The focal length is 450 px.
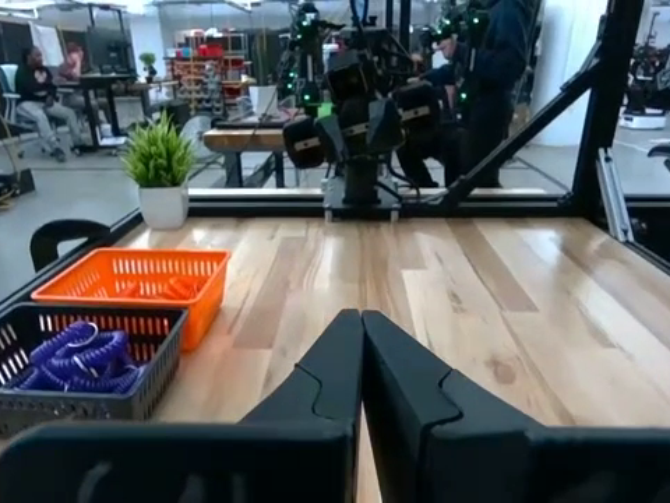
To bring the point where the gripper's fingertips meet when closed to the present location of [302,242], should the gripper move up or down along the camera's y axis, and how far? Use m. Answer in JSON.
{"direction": "up", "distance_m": 0.033}

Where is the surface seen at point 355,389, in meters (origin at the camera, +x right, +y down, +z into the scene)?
(0.003, 0.021, 0.068)

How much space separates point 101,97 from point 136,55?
60.0 centimetres

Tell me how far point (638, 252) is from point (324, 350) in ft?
2.177

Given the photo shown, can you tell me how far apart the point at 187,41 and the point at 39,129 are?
67.05 inches

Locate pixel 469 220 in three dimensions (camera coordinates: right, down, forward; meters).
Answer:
(0.217, -0.051, 0.736)

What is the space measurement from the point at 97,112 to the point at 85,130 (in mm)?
221

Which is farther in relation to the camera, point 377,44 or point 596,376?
point 377,44

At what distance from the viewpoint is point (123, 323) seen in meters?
0.374

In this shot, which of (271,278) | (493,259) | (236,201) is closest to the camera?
(271,278)

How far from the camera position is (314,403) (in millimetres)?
63

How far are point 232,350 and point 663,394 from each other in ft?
1.149

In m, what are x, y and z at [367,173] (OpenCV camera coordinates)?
(0.052, -0.124, 0.727)

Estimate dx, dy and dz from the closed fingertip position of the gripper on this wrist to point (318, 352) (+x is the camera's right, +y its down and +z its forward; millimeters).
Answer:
(-11, -2, -29)

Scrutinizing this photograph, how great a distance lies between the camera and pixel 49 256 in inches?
24.03

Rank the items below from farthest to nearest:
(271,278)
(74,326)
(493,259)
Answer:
(493,259) → (271,278) → (74,326)

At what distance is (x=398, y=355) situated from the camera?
8.1cm

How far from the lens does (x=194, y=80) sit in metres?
3.636

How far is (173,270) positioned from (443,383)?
1.480 feet

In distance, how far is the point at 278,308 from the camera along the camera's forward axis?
47.9cm

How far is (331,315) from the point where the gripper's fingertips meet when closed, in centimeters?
35.2

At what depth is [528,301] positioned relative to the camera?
19.10 inches

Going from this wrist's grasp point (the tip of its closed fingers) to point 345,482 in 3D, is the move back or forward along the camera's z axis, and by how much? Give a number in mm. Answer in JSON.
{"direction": "back", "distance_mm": 73}

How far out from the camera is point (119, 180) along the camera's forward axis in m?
4.332

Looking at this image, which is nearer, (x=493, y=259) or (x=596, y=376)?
(x=596, y=376)

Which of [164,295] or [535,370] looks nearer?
[535,370]

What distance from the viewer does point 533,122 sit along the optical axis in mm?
697
